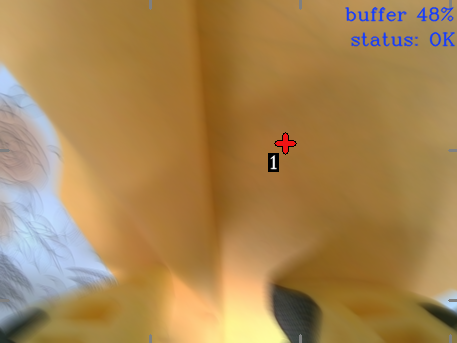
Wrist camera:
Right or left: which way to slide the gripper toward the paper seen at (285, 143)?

right

